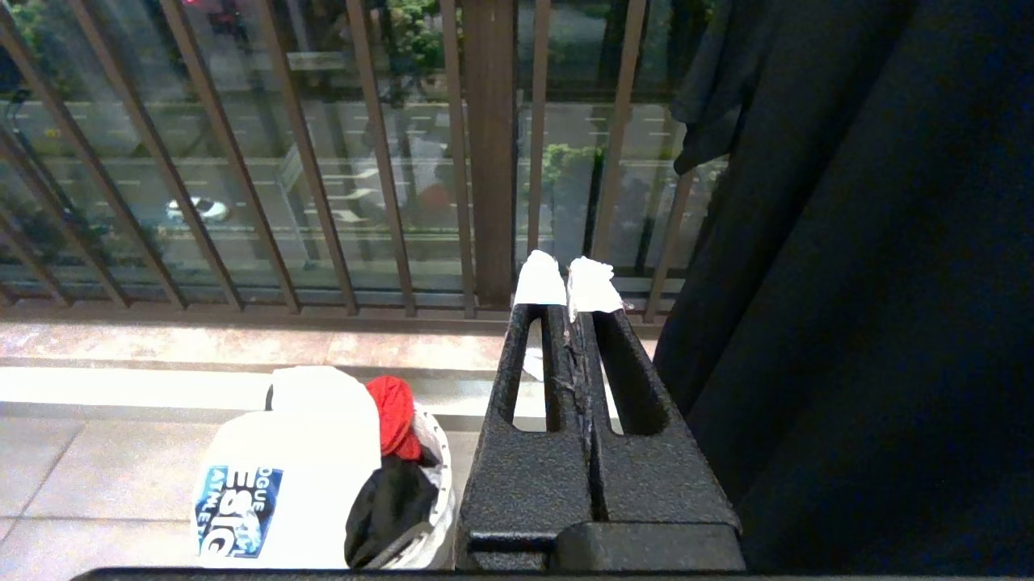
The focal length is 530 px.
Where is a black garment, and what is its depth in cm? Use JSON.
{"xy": [397, 497], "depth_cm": 84.4}
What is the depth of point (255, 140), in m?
0.877
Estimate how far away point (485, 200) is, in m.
0.946
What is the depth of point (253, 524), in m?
0.785
